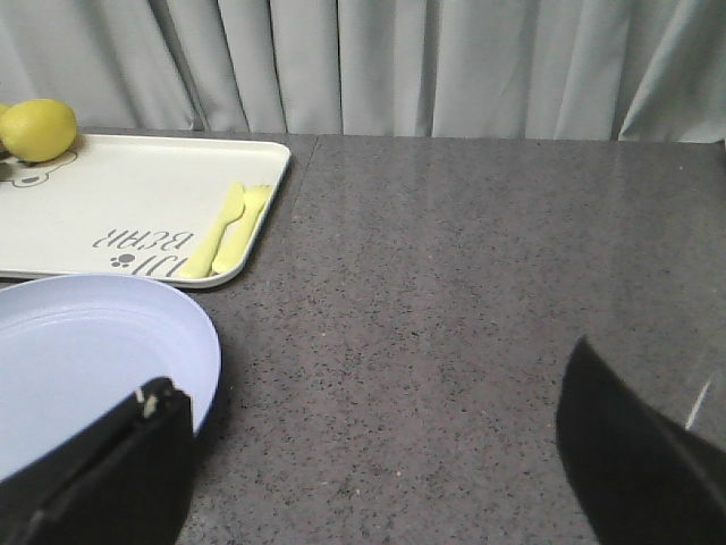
**How far to the side of the end effector does the plate at 84,337 lie? (Unit: millimetres)**
203 mm to the left

**How deep is the plate at 84,337 relative to the fingertips, in the gripper's pointing direction? (Unit: millimetres)**
approx. 261 mm

